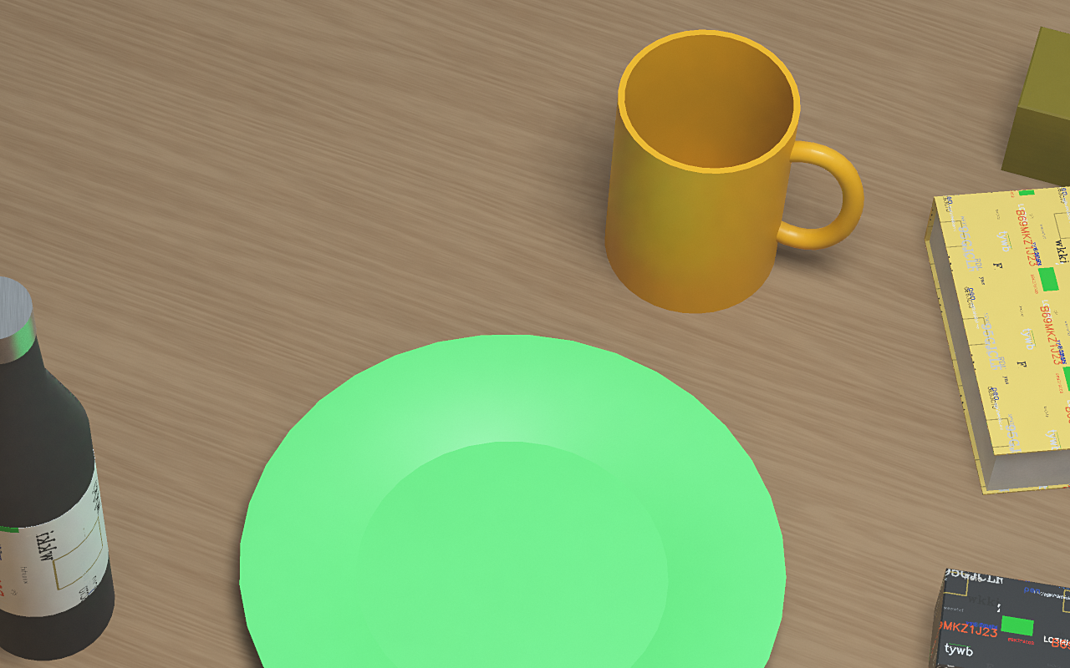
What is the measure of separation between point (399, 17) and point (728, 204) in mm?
250

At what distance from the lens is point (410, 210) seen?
1.55 metres

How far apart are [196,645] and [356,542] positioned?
3.40 inches

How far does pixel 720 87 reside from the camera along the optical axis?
1.51 m

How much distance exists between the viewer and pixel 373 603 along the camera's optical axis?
1427 mm

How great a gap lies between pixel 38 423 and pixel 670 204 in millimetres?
330

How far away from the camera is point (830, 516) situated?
146.5 cm

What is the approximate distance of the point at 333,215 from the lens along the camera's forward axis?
155.1 cm

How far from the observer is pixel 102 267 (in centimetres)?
152.9

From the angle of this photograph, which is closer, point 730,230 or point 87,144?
point 730,230

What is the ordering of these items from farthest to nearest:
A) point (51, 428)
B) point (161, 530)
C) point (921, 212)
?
point (921, 212) → point (161, 530) → point (51, 428)

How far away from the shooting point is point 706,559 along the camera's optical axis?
143.9cm

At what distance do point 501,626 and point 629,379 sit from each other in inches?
5.48

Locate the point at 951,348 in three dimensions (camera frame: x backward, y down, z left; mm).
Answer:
(-1519, 7, -198)

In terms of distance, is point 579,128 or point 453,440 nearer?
point 453,440

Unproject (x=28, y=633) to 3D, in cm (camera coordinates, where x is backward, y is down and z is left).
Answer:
(-138.9, 13.0, 22.0)

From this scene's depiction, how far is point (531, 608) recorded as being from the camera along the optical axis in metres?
1.43
